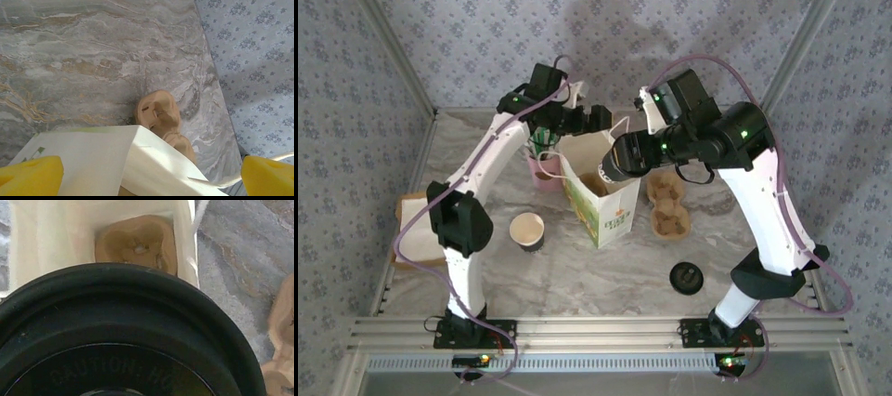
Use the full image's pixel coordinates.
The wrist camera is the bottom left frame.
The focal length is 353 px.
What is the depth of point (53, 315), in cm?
8.5
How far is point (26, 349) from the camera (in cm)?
7.6
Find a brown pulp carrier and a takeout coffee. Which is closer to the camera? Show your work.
Brown pulp carrier: at (135, 245), depth: about 47.5 cm
Takeout coffee: at (115, 385), depth: about 8.1 cm
Compare the depths: 8.1 < 47.5
Closer to the camera: takeout coffee
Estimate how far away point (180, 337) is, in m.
0.08
